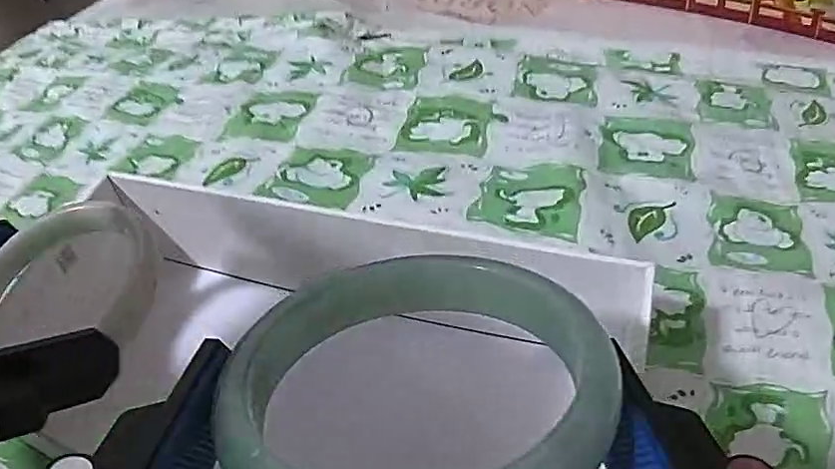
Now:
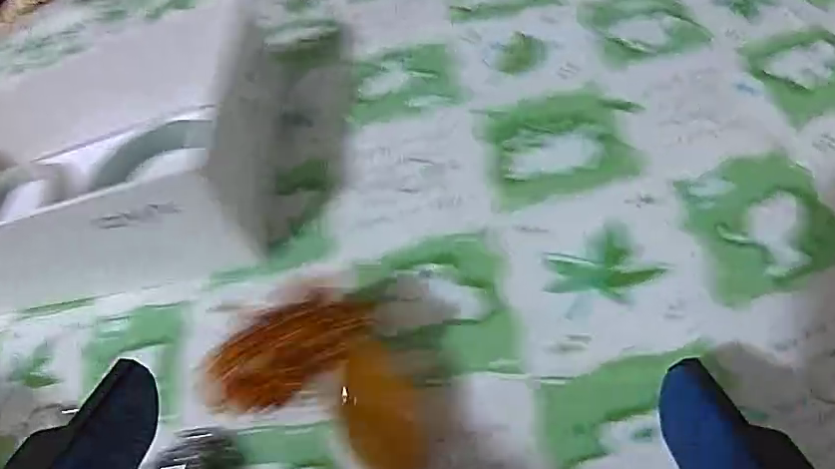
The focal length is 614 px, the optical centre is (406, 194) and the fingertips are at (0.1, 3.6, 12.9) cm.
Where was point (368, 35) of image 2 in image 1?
[737, 341]
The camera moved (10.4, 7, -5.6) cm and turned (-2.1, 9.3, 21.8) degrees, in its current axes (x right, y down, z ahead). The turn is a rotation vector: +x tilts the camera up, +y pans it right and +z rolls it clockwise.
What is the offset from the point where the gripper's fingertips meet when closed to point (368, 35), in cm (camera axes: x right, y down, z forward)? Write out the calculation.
In image 1: (737, 341)
Lens distortion: too large to triangulate
Depth ~ 25.3 cm
Right of the camera ~ -1.6 cm
Down from the camera ~ -6.7 cm
From the fingertips = (right, down, depth) - fingertips = (-1.6, -6.7, 25.3) - (0.1, 3.6, 12.9) = (-1.7, -10.3, 12.4) cm
Would closing now pinch that exact spot? no
